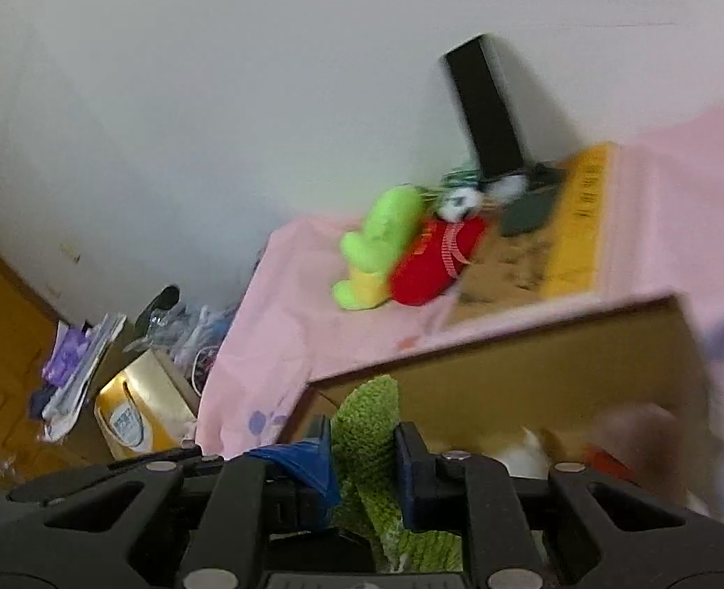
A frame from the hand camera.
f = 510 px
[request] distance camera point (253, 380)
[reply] I'd say 78.3 cm.
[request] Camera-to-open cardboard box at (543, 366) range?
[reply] It's about 31.0 cm away.
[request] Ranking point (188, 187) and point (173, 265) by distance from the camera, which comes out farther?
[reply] I think point (173, 265).
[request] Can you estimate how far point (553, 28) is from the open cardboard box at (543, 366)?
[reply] It's about 38.5 cm.
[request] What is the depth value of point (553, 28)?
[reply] Somewhere near 48.1 cm.
